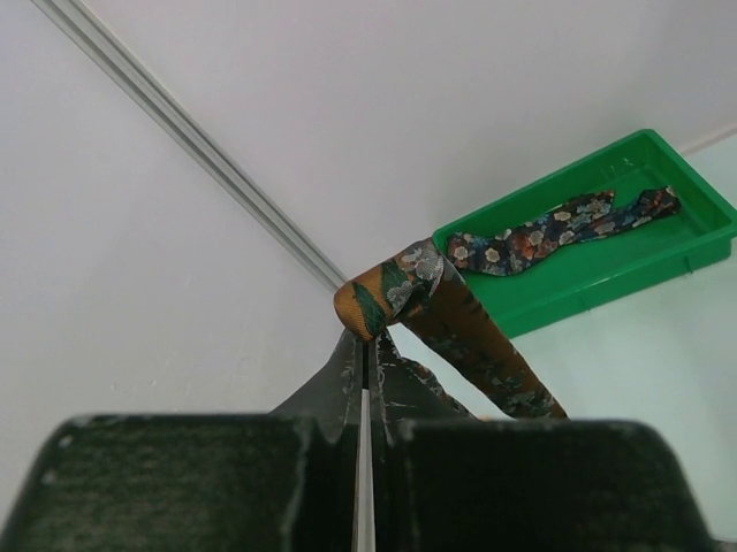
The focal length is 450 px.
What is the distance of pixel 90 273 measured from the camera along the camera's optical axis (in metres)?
0.443

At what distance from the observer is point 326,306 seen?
80.9 centimetres

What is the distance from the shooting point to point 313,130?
26.31 inches

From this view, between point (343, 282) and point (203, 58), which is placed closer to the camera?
point (203, 58)

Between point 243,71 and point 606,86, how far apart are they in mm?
504

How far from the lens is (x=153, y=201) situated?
55.3 cm

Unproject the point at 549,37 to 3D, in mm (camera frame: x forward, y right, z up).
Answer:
(580, 231, 308)

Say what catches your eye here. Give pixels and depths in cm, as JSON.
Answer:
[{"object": "green tray", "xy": [645, 269], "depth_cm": 53.9}]

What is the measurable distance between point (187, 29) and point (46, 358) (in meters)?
0.433

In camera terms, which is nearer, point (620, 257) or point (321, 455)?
point (321, 455)

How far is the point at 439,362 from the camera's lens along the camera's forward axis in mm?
692

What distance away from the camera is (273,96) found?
0.632 metres

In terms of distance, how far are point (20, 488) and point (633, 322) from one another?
0.632 metres

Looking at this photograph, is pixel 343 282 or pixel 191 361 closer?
pixel 191 361

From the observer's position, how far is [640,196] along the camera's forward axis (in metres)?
0.626

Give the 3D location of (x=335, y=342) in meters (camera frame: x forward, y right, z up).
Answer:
(0.785, -0.064, -0.118)

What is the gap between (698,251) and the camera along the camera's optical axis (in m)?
0.518

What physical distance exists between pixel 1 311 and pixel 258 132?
0.412 m
